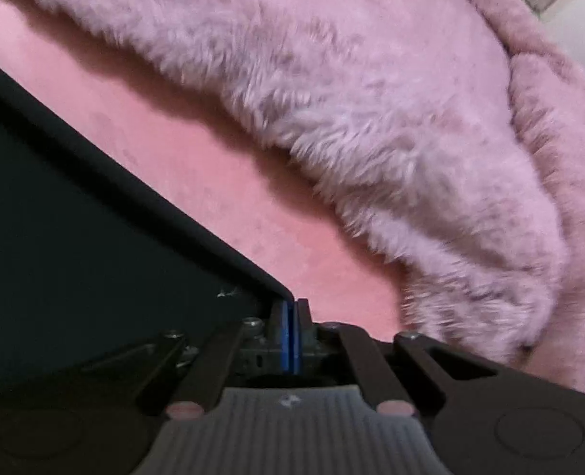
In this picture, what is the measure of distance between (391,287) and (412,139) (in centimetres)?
11.6

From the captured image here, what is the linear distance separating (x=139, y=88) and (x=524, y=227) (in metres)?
0.299

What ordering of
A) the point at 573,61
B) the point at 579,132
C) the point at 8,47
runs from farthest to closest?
the point at 573,61 > the point at 579,132 > the point at 8,47

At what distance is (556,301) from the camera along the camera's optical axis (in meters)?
0.209

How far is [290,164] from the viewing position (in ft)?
0.887

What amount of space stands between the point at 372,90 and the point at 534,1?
1.868m

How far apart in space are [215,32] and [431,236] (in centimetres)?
20.3

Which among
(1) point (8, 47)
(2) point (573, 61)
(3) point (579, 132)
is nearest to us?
(1) point (8, 47)

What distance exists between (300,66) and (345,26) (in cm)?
6.5

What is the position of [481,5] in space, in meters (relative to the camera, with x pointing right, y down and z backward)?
(0.661, -0.801, -0.932)

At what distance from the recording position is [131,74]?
236mm

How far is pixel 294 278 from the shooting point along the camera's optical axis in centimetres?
24.9

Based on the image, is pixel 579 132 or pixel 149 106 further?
pixel 579 132

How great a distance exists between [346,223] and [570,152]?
0.288 metres

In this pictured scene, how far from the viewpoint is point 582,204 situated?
0.245 m

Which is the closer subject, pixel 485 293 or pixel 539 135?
pixel 485 293

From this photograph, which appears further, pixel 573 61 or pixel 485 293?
pixel 573 61

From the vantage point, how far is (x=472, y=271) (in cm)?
23.6

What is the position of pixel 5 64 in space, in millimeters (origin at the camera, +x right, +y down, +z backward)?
(-231, -136, -194)

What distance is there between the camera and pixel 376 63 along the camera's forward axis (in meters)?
0.240

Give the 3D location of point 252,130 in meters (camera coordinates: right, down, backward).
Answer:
(-0.028, -0.076, -0.246)

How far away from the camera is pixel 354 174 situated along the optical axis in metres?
0.229

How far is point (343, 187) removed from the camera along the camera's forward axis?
245 mm
